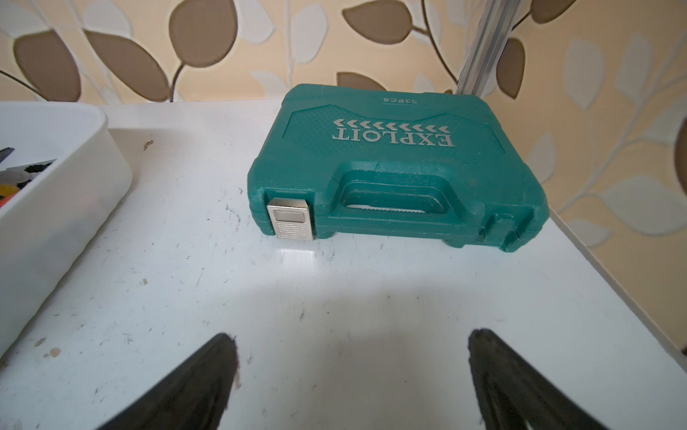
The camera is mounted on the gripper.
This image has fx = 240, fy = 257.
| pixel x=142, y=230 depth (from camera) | 22.0 cm |
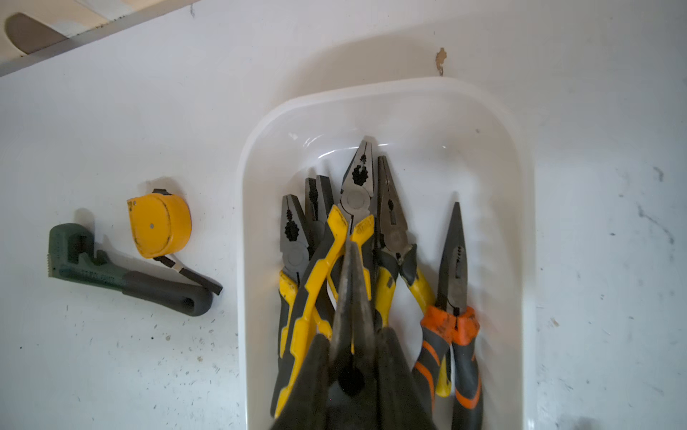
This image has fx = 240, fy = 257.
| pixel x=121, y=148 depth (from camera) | 27.1 cm |
